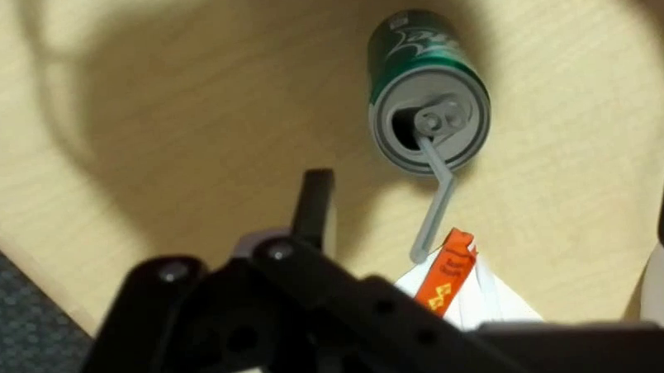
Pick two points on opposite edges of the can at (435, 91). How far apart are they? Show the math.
Actual span: about 5.2 cm
Opposite edges: (370, 94), (486, 90)
Apparent span = sqrt((486 - 370)^2 + (94 - 90)^2) = 116 px
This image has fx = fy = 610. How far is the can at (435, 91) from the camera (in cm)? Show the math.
Depth = focal length * actual span / apparent span = 610 * 5.2 / 116 = 27.3 cm
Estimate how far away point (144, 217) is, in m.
0.41
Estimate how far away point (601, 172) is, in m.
0.40
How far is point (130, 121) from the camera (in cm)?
37.8
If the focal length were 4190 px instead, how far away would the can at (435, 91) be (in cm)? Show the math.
Depth = focal length * actual span / apparent span = 4190 * 5.2 / 116 = 187.8 cm
